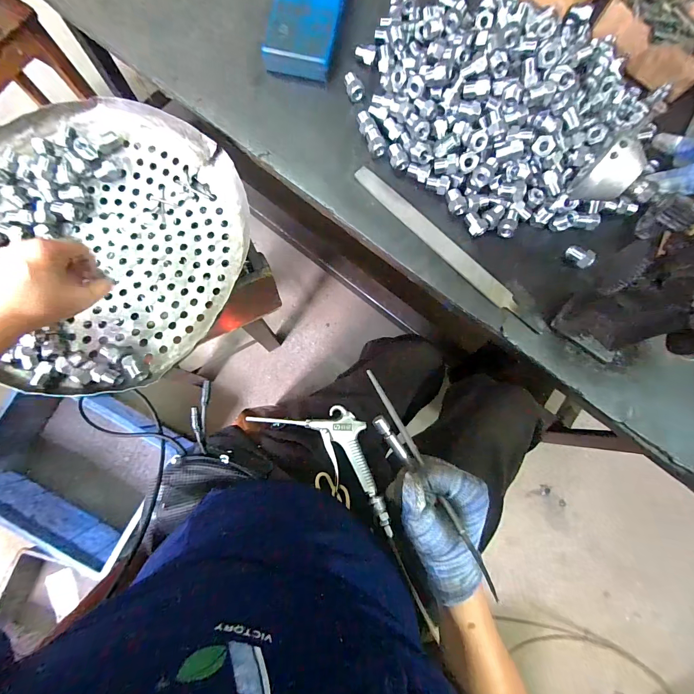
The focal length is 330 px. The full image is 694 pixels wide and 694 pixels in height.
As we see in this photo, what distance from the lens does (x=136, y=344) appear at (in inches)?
16.60

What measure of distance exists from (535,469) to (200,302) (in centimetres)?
101.9

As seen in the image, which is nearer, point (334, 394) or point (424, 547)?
point (424, 547)

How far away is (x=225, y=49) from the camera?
0.462 metres

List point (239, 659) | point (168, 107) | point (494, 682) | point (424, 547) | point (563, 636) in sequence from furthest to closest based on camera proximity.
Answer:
point (563, 636)
point (168, 107)
point (494, 682)
point (424, 547)
point (239, 659)

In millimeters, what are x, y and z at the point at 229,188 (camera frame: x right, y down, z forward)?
(-159, -215, 446)

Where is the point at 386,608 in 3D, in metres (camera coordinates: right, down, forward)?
(0.034, 0.223, 0.284)

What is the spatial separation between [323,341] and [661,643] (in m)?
1.260

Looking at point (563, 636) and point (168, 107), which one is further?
point (563, 636)

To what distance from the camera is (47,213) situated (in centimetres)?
43.4

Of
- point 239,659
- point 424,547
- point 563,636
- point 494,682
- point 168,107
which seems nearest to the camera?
point 239,659

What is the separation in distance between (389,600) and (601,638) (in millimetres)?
1043

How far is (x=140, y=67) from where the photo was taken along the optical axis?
1.463 ft

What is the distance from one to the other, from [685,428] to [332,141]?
57.1cm

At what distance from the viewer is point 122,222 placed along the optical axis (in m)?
0.465

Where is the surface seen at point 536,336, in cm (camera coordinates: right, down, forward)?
(23.2, -1.3, 40.4)

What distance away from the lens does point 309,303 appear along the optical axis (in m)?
1.014

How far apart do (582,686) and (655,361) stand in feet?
3.303

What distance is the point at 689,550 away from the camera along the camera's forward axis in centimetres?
104.3

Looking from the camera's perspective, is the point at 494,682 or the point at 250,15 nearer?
the point at 494,682

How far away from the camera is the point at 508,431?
435 millimetres

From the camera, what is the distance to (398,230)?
0.422 meters

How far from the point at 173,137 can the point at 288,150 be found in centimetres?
16.1
